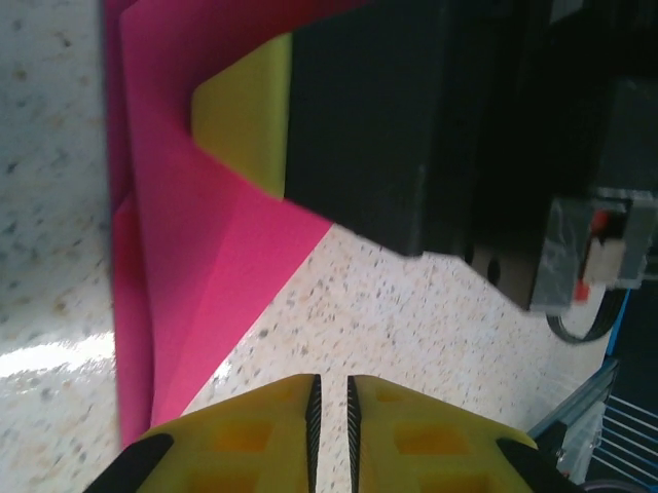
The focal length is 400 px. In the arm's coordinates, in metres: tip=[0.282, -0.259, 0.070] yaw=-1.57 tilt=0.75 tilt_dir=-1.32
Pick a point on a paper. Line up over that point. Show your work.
Paper: at (224, 245)
Spot straight below the gripper: (217, 306)
Error right in the picture ≈ 0.005 m
Error up in the picture ≈ 0.021 m
Picture right, in the arm's axes = (cos(yaw), sin(yaw)) = (cos(-1.57), sin(-1.57)) = (0.001, -1.000)
Picture up, in the arm's axes = (-sin(yaw), cos(yaw)) = (1.000, 0.001)
Move = error right × picture right + error up × picture up = 0.005 × (0.001, -1.000) + 0.021 × (1.000, 0.001) = (0.021, -0.005) m
Goal = tip + move = (0.282, -0.259) + (0.021, -0.005) = (0.303, -0.264) m
Distance to move = √(0.021² + (-0.005)²) = 0.022 m
Already lined up (within 0.02 m)? 0.022 ≥ 0.02, so no
